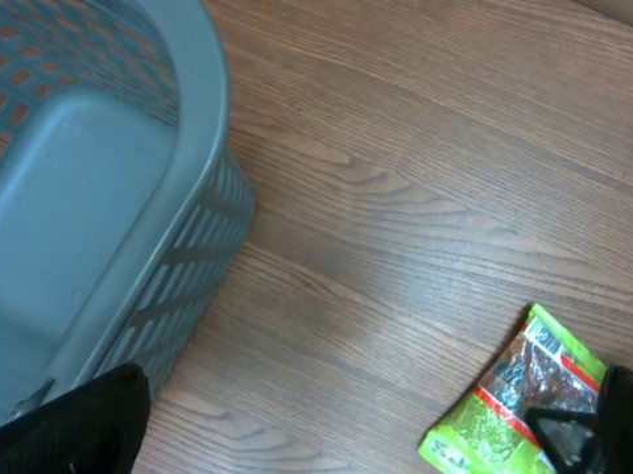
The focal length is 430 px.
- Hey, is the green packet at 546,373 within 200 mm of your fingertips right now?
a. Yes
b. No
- b.
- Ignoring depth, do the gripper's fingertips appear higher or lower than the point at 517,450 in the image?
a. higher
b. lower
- a.
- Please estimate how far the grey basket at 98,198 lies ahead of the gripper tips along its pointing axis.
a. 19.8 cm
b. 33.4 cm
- b.
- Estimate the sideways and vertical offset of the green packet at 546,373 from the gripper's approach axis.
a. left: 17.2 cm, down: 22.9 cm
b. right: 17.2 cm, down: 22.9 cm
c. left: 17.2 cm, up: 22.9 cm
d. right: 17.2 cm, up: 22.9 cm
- b.
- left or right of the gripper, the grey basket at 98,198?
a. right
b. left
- b.
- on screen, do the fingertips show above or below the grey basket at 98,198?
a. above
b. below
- b.
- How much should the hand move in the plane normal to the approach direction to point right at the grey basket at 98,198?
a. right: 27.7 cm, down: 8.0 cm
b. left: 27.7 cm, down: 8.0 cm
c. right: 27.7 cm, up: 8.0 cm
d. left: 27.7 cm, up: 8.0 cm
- b.
